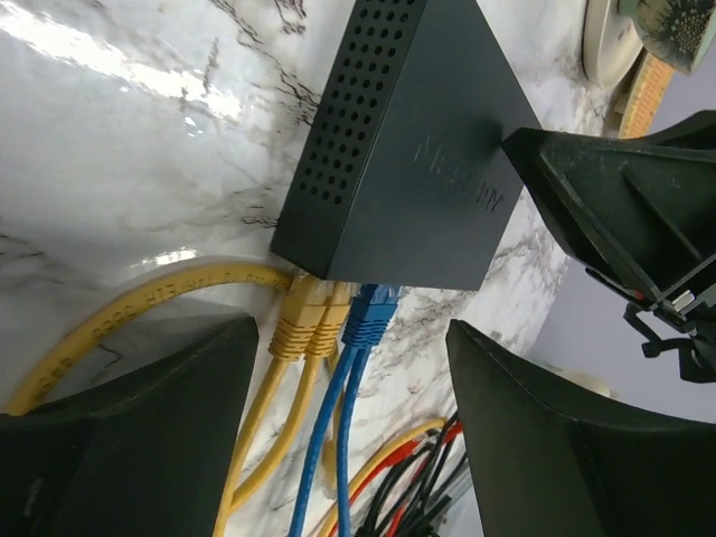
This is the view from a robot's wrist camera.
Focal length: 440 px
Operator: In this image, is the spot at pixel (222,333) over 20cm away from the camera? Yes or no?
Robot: no
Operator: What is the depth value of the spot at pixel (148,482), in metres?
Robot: ~0.084m
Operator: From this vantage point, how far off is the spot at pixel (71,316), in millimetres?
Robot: ~103mm
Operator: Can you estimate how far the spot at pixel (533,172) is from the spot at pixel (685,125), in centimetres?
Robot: ~9.0cm
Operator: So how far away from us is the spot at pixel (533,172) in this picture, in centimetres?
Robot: ~20.5cm
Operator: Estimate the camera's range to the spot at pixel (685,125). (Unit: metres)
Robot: ~0.220m
